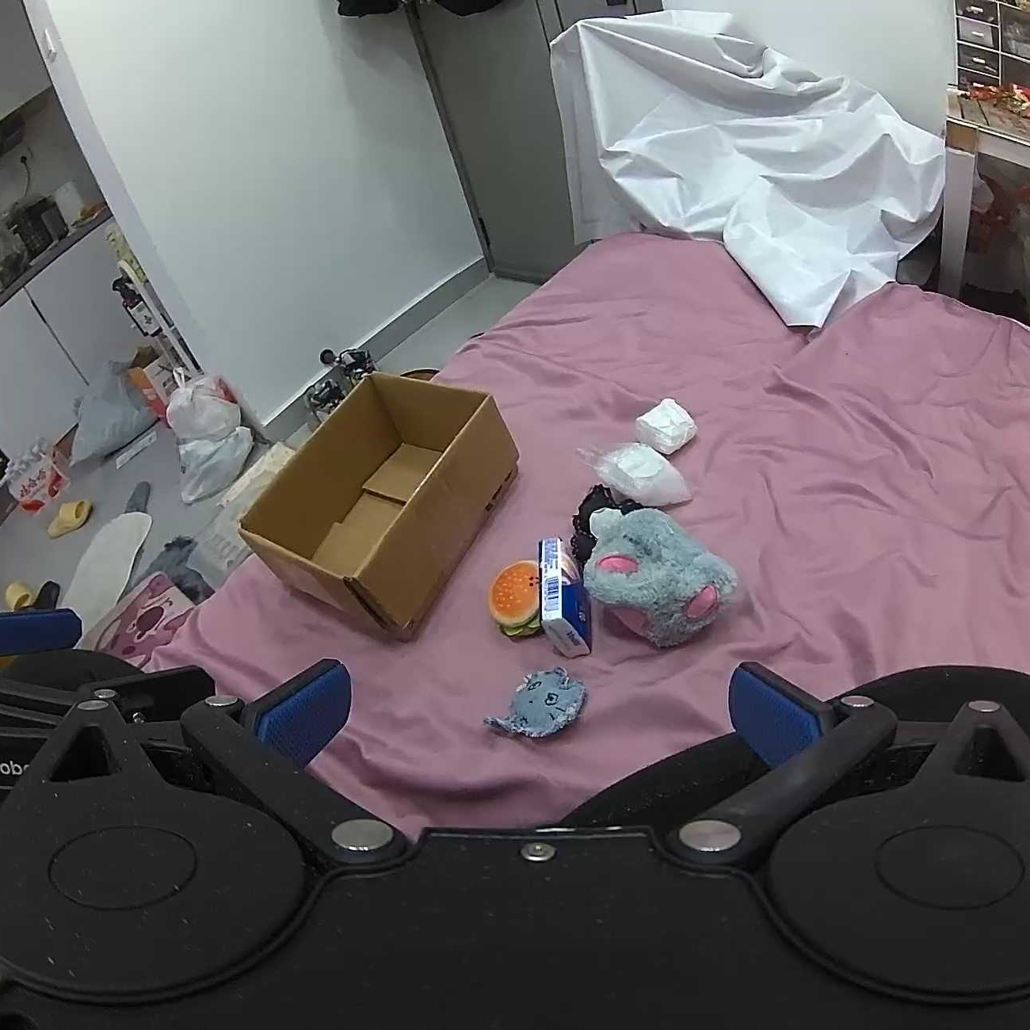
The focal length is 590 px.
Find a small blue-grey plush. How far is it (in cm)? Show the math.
Position in the image: (550, 699)
Endpoints: (516, 733), (570, 678)
Apparent size = sqrt((570 - 516)^2 + (733 - 678)^2) = 77 px
Real size ≈ 5.1 cm
Depth = focal length * real size / apparent size = 590 * 5.1 / 77 = 39.1 cm
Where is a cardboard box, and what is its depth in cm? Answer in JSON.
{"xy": [373, 513], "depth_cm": 55.7}
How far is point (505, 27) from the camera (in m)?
1.09
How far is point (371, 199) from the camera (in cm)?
142.6
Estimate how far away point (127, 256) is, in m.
1.22
